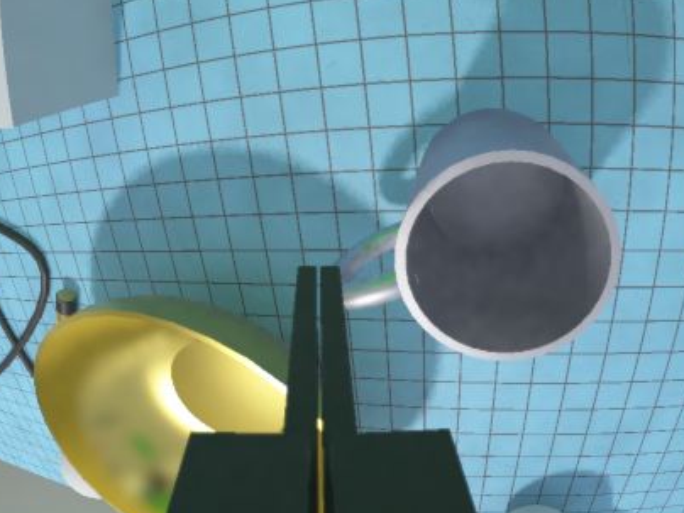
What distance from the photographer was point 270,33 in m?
0.198

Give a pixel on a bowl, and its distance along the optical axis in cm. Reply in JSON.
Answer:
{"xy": [156, 393], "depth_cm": 30.2}

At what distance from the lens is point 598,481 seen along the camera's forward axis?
10.30 inches

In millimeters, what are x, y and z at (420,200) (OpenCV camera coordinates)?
(21, -15, 133)

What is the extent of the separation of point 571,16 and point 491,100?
49 millimetres

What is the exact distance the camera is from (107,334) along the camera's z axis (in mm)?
261

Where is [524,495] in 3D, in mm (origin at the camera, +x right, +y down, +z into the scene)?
(117, 152, 278)

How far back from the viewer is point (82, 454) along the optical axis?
0.895 ft

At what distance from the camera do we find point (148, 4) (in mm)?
202

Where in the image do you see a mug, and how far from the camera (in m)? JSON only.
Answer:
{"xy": [495, 242], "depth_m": 0.211}

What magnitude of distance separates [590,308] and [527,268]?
5.5 cm

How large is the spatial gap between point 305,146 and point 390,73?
5.0 centimetres

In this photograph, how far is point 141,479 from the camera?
296 millimetres

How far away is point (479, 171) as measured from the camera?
0.656 feet

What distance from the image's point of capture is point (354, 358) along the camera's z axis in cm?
26.0

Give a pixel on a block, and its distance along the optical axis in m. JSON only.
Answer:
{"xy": [24, 51], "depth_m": 0.159}
